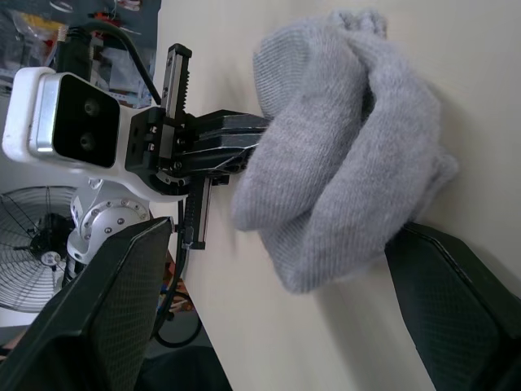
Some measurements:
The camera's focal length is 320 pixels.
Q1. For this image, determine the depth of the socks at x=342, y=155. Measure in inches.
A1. 3.0in

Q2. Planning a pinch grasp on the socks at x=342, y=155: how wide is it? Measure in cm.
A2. 5.9cm

